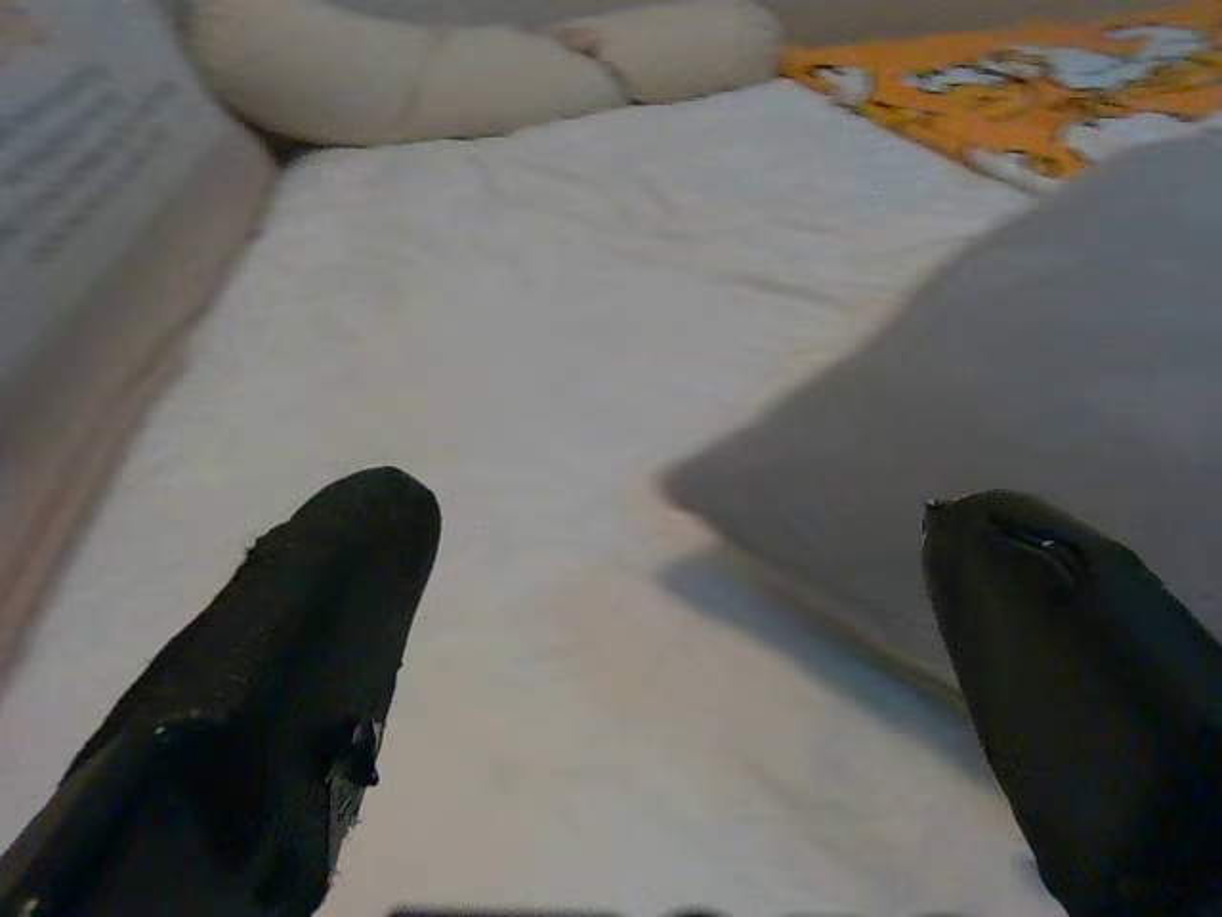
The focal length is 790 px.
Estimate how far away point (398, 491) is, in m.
0.10
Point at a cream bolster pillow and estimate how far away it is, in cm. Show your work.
Pixel: (316, 71)
Edges: (205, 72), (774, 72)
Size in the image = 774 - 205 = 569 px
Real size: about 67.0 cm
Depth = focal length * real size / size in the image = 790 * 67.0 / 569 = 93.0 cm
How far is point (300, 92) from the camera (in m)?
0.88
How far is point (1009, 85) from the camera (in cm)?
86.8
